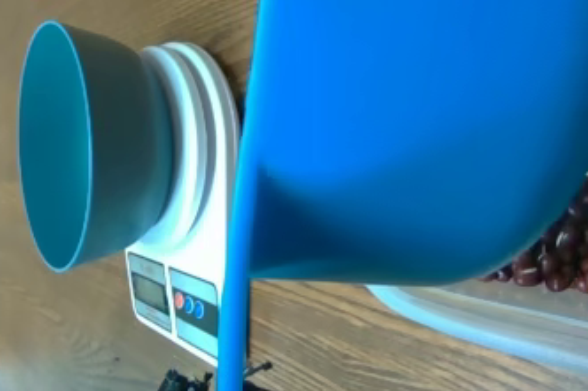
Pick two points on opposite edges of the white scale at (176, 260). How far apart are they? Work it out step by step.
Real size ~ 21.9 cm
Opposite edges: (171, 338), (195, 46)
Size in pixels = sqrt((195 - 171)**2 + (338 - 46)**2) = 293 px
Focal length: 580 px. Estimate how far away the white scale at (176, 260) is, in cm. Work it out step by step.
Depth = focal length * real size / size in pixels = 580 * 21.9 / 293 = 43.4 cm
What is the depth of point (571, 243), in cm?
17.8
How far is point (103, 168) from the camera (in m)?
0.315
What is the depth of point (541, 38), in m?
0.088
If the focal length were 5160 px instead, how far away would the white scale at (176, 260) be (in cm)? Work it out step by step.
Depth = focal length * real size / size in pixels = 5160 * 21.9 / 293 = 385.7 cm
